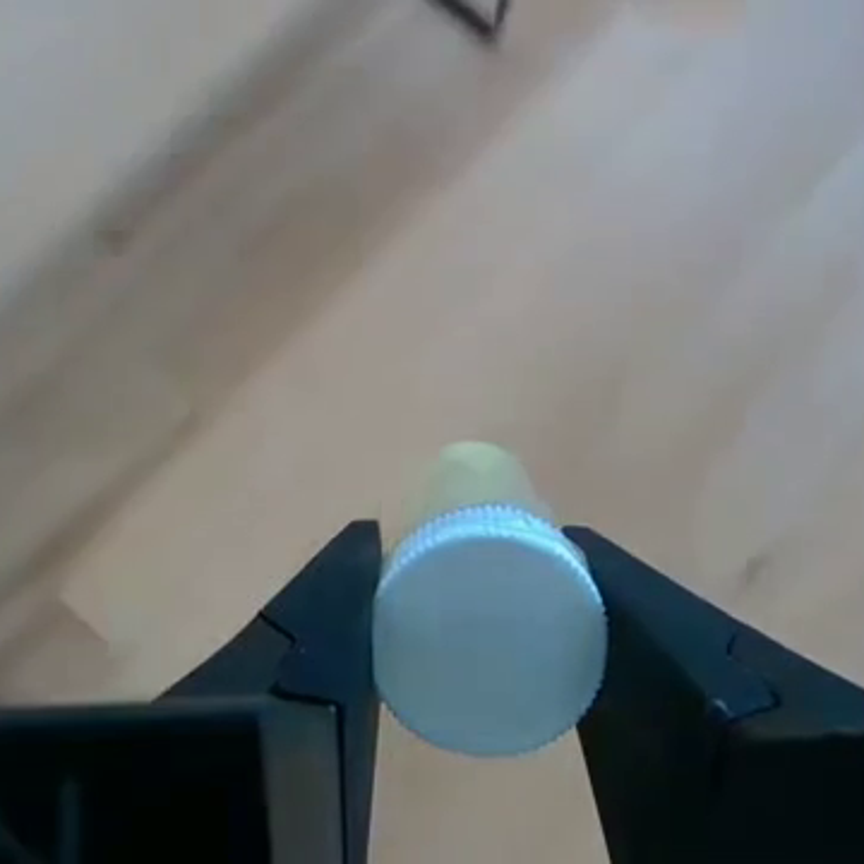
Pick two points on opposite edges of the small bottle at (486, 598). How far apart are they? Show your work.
Real span ≈ 2.4 cm
Endpoints: (375, 598), (598, 598)
Apparent span = 598 - 375 = 223 px
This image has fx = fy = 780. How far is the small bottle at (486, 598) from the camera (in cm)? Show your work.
Distance = focal length * real span / apparent span = 780 * 2.4 / 223 = 8.4 cm
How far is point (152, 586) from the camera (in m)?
0.358
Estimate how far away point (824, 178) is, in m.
0.409
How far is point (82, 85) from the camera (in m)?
0.239
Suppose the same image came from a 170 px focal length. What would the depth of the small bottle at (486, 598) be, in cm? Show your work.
Distance = focal length * real span / apparent span = 170 * 2.4 / 223 = 1.8 cm
